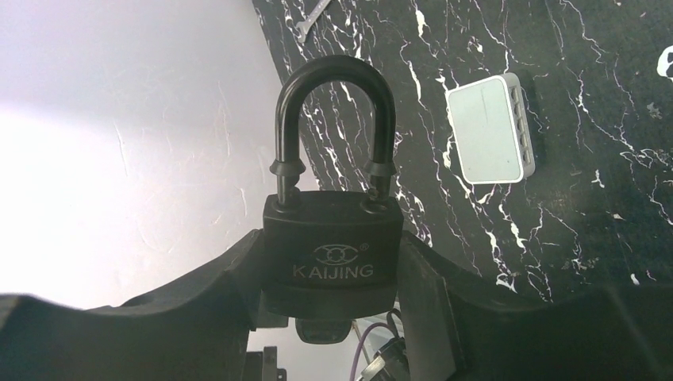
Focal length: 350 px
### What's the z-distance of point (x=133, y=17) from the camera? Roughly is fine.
~658 millimetres

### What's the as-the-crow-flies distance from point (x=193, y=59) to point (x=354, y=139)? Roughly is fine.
~396 millimetres

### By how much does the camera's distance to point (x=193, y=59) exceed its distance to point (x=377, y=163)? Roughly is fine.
~576 millimetres

